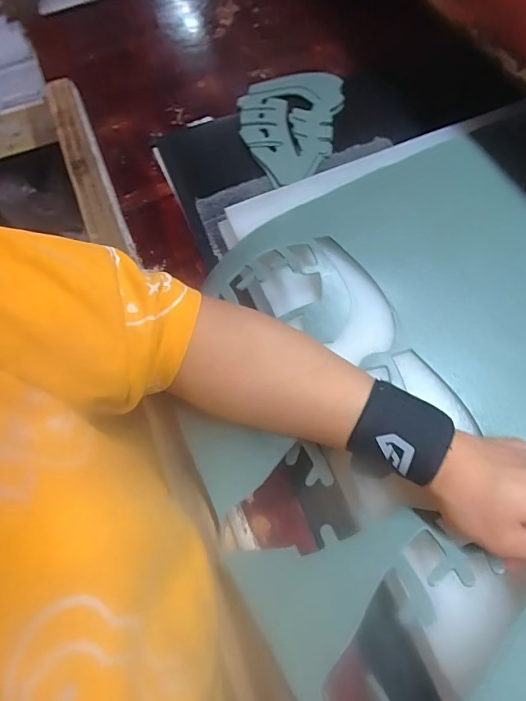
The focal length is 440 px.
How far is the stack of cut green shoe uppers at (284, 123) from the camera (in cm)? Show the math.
Edges: (289, 75), (289, 184)
Physical size ≈ 12.8 cm
Size in the image = 184 - 75 = 109 px
Depth = focal length * physical size / size in the image = 440 * 12.8 / 109 = 51.7 cm
